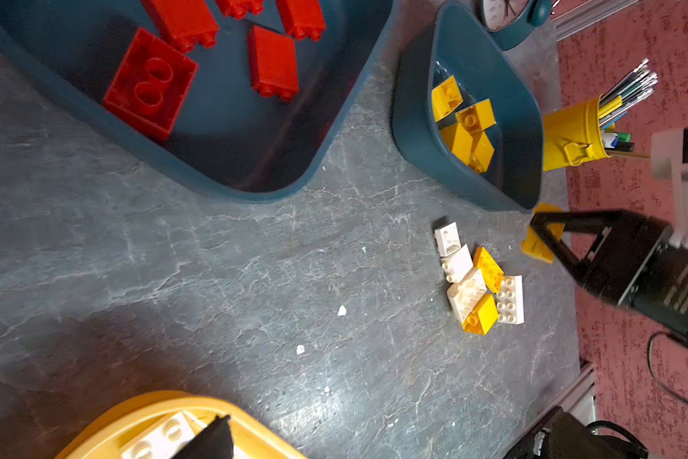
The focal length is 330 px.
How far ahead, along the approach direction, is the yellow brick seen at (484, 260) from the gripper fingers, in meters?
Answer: Approx. 0.328 m.
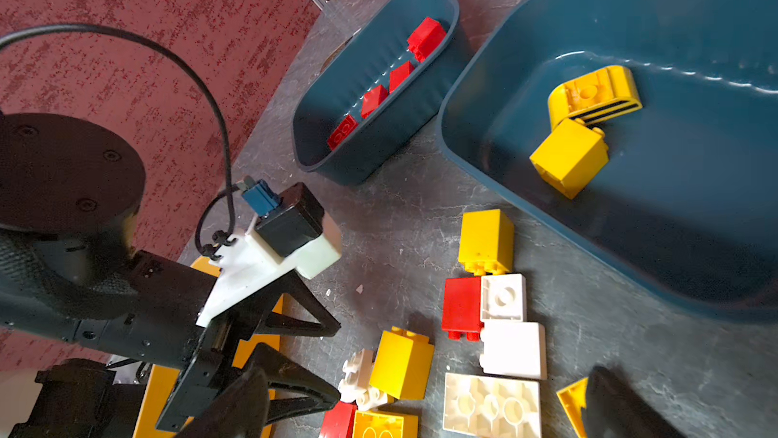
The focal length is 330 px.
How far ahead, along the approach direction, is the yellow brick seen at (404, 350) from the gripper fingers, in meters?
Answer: Approx. 0.110 m.
